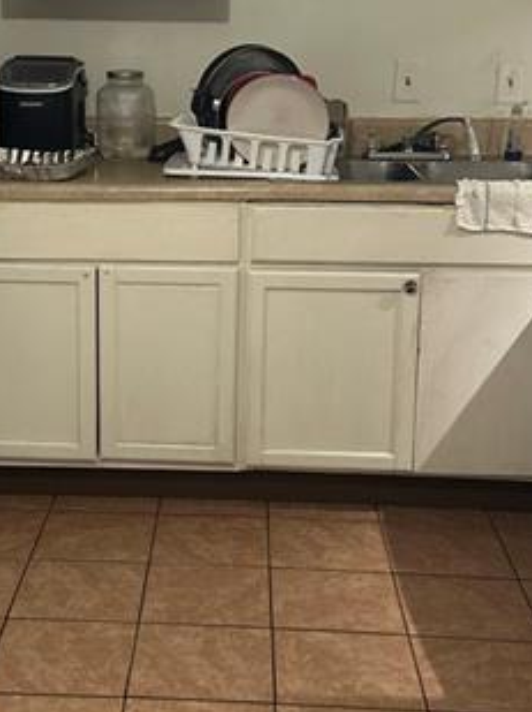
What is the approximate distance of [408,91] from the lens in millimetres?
3346

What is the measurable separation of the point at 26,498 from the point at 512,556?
1.24m

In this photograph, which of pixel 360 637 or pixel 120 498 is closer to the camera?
pixel 360 637

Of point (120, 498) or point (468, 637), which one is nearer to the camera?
point (468, 637)

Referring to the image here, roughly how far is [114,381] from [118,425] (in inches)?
4.6

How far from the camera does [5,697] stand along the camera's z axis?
2244mm

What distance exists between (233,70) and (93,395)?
3.09 ft

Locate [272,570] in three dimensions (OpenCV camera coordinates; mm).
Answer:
(12, 497, 2796)

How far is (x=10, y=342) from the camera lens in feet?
9.75

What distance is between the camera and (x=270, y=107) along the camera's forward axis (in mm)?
2972

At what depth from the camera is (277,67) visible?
3.14 metres

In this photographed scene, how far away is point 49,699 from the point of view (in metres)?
2.24

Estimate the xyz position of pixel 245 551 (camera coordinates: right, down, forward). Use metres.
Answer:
(-0.05, 0.47, 2.88)

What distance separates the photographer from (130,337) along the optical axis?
2970 millimetres

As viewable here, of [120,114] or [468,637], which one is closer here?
[468,637]

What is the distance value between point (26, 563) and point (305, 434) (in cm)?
77

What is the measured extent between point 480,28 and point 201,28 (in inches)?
30.4

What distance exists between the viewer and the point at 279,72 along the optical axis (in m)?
3.04

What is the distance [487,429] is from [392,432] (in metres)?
0.23

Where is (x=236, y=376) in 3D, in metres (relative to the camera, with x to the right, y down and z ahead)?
(-0.08, 0.05, 3.00)

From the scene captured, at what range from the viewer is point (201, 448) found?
3.05 meters
